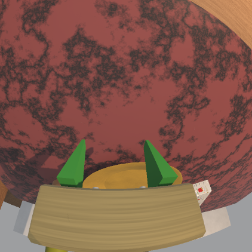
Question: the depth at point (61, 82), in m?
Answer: 0.153 meters

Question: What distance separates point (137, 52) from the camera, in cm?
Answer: 13.9 centimeters

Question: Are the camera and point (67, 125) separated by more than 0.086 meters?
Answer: yes

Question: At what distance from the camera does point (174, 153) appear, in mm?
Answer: 254 millimeters

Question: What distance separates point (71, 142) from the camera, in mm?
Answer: 218 millimeters

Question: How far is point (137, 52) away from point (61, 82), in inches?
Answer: 3.9 inches

